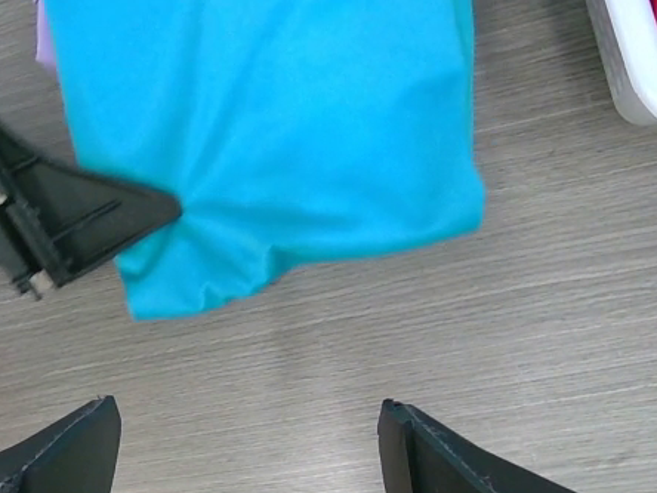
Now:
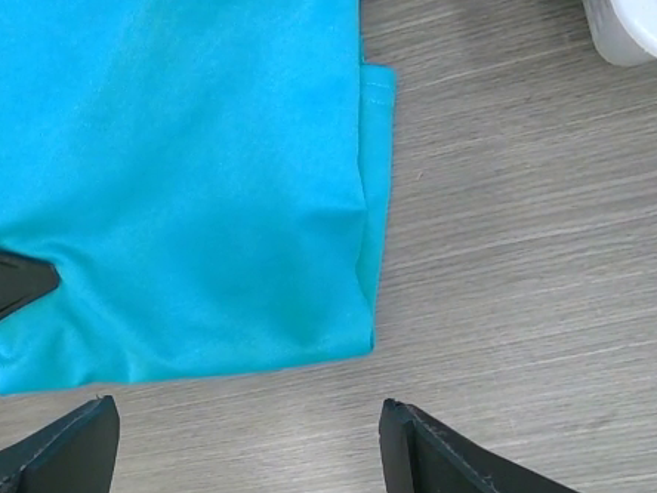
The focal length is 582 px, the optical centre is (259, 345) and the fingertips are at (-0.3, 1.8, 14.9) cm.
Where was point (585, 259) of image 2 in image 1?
[605, 303]
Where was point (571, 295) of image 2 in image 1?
[592, 336]
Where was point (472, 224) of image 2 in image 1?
[498, 267]
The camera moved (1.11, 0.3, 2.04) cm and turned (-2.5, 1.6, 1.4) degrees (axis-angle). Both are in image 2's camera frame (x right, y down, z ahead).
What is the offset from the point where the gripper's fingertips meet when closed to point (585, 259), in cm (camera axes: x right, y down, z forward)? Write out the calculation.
Match in image 1: (605, 303)
Lens distortion: small
Without the rotation = (605, 303) rotated by (2.5, -1.6, -1.4) degrees = (583, 270)
Shift in y = 270 - 259 = 11 px
Pixels from centre = 270 - 345 = -75 px
Depth = (focal length · move down - pixels from centre · move ahead) / shift = (582 · 0.3 - (-75) · 2.04) / 11 = (174.6 - (-153)) / 11 = 327.6 / 11 = 29.8 cm
Right of the camera ≈ 16.9 cm
Down from the camera ≈ -4.5 cm
Offset = (right, down, depth) - fingertips = (16.9, -4.5, 29.8) - (-0.3, 1.8, 14.9) = (17.2, -6.3, 14.9) cm
Between the fingers? no
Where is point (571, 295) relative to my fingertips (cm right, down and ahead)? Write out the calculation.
Match in image 1: (592, 336)
Lens distortion: small
Without the rotation = (592, 336) rotated by (2.5, -1.6, -1.4) degrees = (571, 303)
Shift in y = 303 - 295 = 8 px, too small to triangulate
Estimated depth ≈ 29.7 cm
Right of the camera ≈ 16.1 cm
Down from the camera ≈ -2.6 cm
Offset = (right, down, depth) - fingertips = (16.1, -2.6, 29.7) - (-0.3, 1.8, 14.9) = (16.4, -4.4, 14.8) cm
Between the fingers? no
